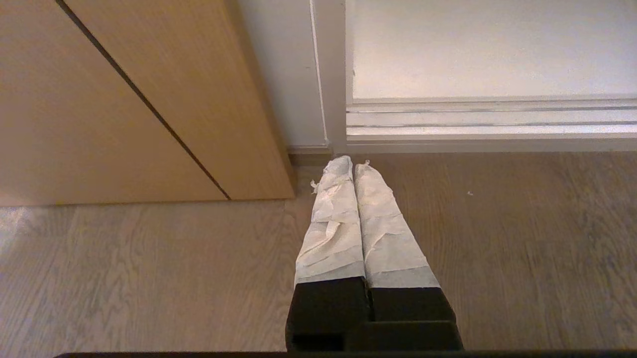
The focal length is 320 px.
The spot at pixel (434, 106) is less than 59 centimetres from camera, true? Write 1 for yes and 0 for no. 0
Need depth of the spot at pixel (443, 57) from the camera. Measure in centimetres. Looks like 83.5 centimetres.
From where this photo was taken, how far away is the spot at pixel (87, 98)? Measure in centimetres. The depth is 44.9 centimetres.
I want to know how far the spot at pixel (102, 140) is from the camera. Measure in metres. That's 0.545 metres.
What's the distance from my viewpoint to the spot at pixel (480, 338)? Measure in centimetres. Estimated at 62.3 centimetres.
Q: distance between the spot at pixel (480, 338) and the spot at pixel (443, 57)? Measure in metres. Estimated: 0.662 metres.
